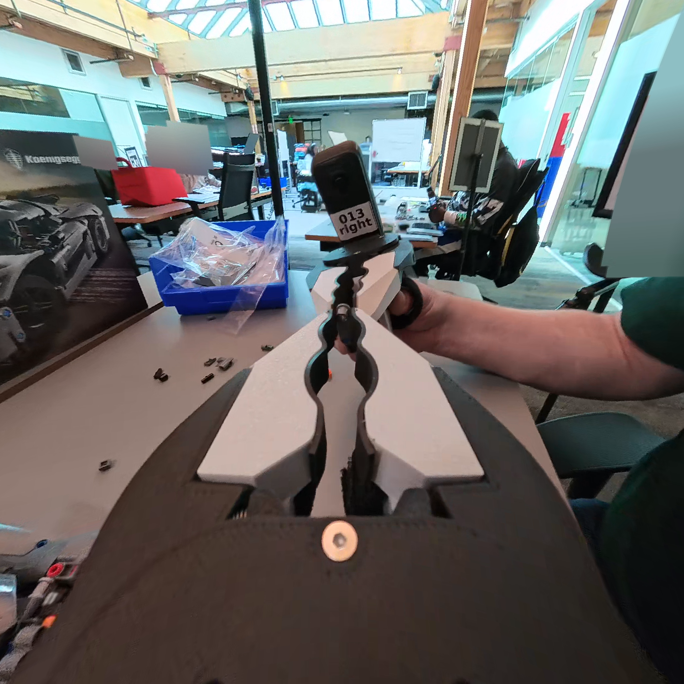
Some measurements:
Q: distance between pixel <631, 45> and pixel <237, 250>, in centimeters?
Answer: 443.7 centimeters
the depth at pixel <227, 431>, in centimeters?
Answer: 7.3 centimeters
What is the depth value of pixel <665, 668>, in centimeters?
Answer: 22.2 centimeters
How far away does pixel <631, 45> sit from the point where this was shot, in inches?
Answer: 105.3 inches
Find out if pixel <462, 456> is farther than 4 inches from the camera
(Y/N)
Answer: N
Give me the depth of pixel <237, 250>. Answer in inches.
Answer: 20.7 inches
